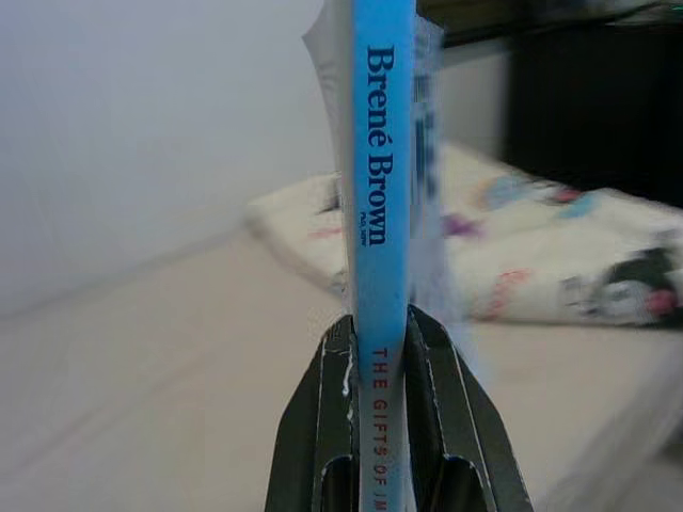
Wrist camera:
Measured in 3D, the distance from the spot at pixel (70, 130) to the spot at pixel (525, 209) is 36 in.
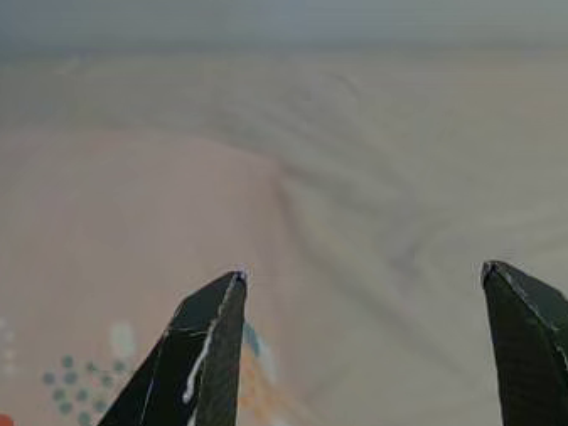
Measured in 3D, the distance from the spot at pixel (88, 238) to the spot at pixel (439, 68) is 23 in.
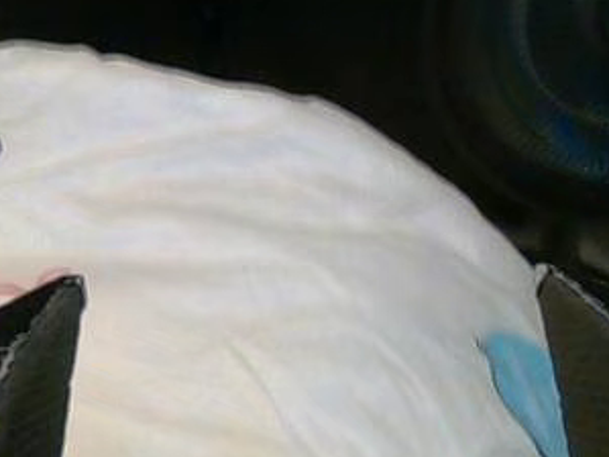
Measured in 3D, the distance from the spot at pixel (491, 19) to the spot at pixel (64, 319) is 22 in.
